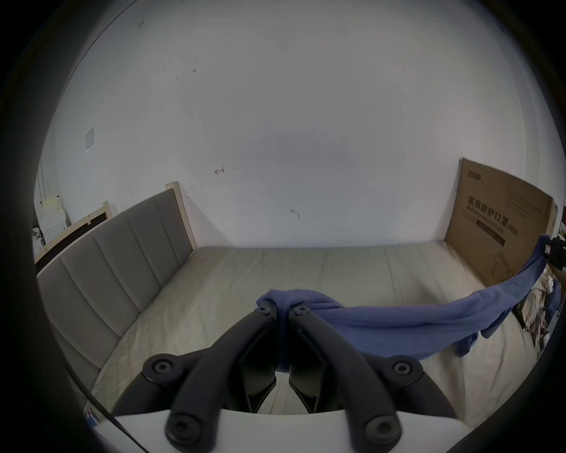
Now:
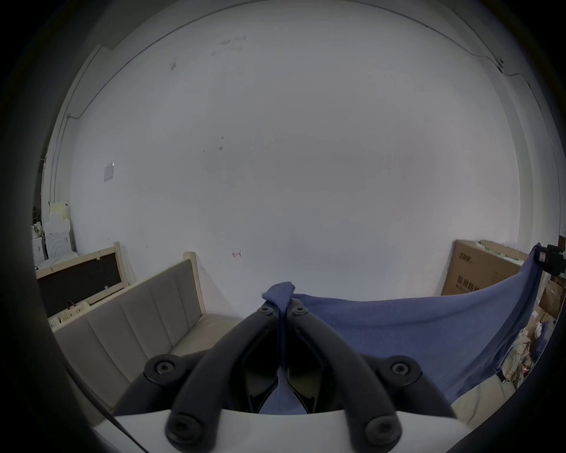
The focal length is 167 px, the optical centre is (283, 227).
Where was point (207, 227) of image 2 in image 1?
[186, 150]
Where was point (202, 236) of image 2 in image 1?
[183, 162]
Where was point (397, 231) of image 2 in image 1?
[398, 132]
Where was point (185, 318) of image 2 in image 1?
[174, 254]
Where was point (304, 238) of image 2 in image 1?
[291, 139]
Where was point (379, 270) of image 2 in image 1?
[382, 174]
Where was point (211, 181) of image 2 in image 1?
[187, 102]
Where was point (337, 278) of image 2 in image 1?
[335, 183]
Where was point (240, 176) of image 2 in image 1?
[216, 89]
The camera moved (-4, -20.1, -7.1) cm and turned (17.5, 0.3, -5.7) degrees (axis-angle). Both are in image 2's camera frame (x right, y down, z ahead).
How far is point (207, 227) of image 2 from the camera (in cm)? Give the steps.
Same point in image 1: (186, 150)
Lens distortion: too large to triangulate
Depth by eye: about 82.7 cm
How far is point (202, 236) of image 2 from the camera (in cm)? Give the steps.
Same point in image 1: (183, 162)
Lens distortion: too large to triangulate
Depth by eye: about 83.9 cm
